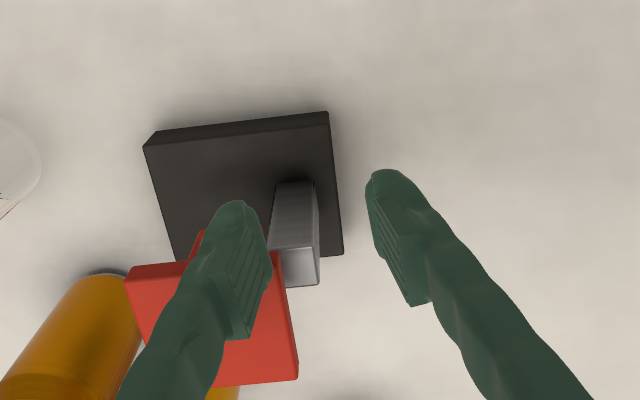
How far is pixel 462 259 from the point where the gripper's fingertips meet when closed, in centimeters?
6.6

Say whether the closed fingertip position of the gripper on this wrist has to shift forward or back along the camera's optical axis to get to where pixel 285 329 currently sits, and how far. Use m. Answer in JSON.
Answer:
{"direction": "forward", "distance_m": 0.023}

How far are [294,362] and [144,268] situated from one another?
73mm

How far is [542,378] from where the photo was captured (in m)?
0.086

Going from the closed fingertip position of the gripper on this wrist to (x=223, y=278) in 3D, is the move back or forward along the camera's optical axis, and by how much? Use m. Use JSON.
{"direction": "back", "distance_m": 0.037}

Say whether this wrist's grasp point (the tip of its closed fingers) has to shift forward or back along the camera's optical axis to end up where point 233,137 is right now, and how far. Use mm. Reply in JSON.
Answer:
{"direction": "forward", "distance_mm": 108}

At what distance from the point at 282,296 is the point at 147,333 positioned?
0.188 ft

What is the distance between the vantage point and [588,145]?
1.048 feet

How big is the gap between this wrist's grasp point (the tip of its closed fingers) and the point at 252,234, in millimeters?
24

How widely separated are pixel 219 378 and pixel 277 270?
0.060m

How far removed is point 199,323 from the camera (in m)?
0.127

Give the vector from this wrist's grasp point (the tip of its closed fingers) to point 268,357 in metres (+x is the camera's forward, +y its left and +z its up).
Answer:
(0.029, 0.020, -0.055)

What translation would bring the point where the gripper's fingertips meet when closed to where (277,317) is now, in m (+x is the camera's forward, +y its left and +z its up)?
(0.020, 0.016, -0.036)

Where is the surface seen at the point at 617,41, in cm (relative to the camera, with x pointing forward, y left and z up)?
(29.1, -17.4, 9.3)

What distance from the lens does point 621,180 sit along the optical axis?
0.331 metres

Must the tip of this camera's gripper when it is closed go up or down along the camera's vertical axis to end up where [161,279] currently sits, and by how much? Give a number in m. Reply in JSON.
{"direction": "down", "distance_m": 0.020}

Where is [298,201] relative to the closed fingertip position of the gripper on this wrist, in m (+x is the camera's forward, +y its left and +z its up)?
(0.095, 0.011, 0.009)

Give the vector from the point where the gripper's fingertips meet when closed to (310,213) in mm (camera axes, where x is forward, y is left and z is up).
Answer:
(81, 4, 3)

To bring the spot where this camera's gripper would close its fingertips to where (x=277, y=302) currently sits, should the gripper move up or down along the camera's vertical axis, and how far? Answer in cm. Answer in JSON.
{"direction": "down", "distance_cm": 3.0}

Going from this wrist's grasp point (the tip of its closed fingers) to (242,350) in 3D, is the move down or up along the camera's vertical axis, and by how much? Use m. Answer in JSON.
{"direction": "down", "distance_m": 0.052}
